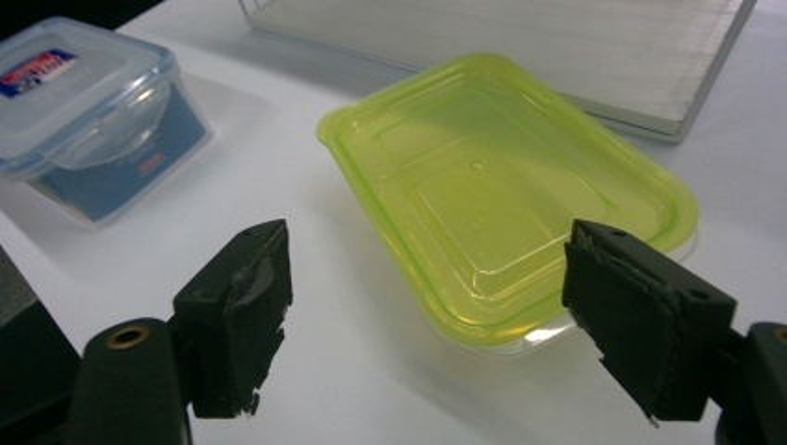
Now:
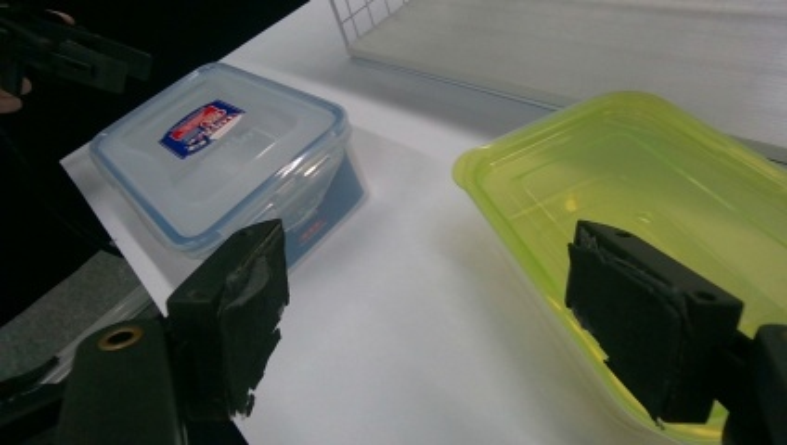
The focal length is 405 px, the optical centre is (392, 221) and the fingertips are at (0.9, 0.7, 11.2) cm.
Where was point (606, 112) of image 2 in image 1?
[461, 73]
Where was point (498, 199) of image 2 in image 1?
[357, 155]
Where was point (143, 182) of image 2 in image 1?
out of view
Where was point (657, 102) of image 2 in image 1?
[504, 63]
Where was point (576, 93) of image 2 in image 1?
[440, 57]
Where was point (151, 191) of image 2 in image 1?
out of view
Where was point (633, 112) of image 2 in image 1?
[484, 72]
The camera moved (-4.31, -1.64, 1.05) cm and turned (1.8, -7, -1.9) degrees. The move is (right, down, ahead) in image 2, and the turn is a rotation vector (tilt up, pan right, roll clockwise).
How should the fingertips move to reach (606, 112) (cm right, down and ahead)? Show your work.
In image 1: (461, 73)
Lens distortion: small
Without the rotation = (461, 73) rotated by (-1.8, 7, 1.9) degrees = (517, 86)
Shift in x = 517 - 606 = -89 px
Pixels from centre = 517 - 392 = 125 px
Depth = (focal length · move right - pixels from centre · move ahead) / shift = (405 · (-4.31) - 125 · 1.05) / (-89) = (-1745.55 - 131.25) / (-89) = -1876.8 / (-89) = 21.1 cm
Right of the camera = (x - centre x) · depth / focal length = (606 - 392) · 21.1 / 405 = 11.1 cm
Down from the camera = (y - centre y) · depth / focal length = (112 - 221) · 21.1 / 405 = -5.7 cm
From the fingertips = (right, down, depth) - fingertips = (11.1, -5.7, 21.1) - (0.9, 0.7, 11.2) = (10.2, -6.4, 9.9) cm
Is that point where the fingertips would close? no
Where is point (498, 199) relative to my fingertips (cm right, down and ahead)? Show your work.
In image 1: (357, 155)
Lens distortion: small
Without the rotation = (357, 155) rotated by (-1.8, 7, 1.9) degrees = (409, 168)
Shift in x = 409 - 498 = -89 px
Pixels from centre = 409 - 392 = 17 px
Depth = (focal length · move right - pixels from centre · move ahead) / shift = (405 · (-4.31) - 17 · 1.05) / (-89) = (-1745.55 - 17.85) / (-89) = -1763.4 / (-89) = 19.8 cm
Right of the camera = (x - centre x) · depth / focal length = (498 - 392) · 19.8 / 405 = 5.2 cm
Down from the camera = (y - centre y) · depth / focal length = (199 - 221) · 19.8 / 405 = -1.1 cm
From the fingertips = (right, down, depth) - fingertips = (5.2, -1.1, 19.8) - (0.9, 0.7, 11.2) = (4.3, -1.8, 8.6) cm
Is that point where the fingertips would close? no
